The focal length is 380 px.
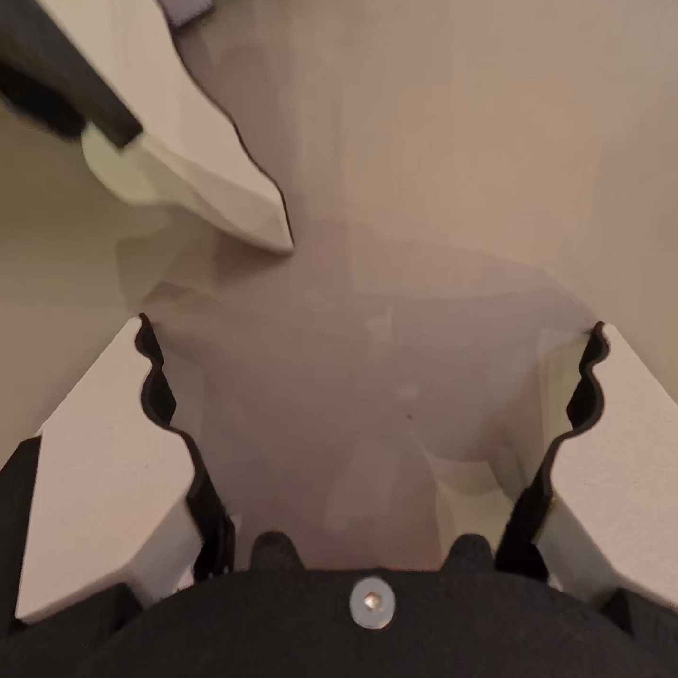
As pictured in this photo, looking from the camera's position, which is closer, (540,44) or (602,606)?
(602,606)

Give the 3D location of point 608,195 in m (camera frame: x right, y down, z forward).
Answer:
(0.105, -0.056, 0.140)

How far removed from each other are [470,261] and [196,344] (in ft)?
0.346

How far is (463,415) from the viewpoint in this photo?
0.131 m

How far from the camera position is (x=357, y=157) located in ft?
0.496

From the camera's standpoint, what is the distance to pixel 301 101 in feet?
0.515

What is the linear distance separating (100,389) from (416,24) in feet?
0.593

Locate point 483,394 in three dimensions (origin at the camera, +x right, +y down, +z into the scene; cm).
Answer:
(5.2, 2.0, 13.2)

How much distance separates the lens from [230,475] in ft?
0.443

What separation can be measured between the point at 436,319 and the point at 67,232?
0.143 meters

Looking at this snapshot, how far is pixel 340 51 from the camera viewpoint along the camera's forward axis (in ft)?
0.523

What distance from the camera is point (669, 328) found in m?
0.129

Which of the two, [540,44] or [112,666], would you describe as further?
[540,44]

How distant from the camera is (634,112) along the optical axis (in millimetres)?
144

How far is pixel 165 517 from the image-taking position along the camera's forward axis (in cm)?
6.5

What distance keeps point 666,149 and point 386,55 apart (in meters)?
0.119

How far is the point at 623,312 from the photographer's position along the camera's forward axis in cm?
13.2

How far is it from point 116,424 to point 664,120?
21.4 centimetres

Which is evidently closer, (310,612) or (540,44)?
(310,612)

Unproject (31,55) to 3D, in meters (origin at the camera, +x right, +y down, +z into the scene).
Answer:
(-0.062, -0.058, 0.084)
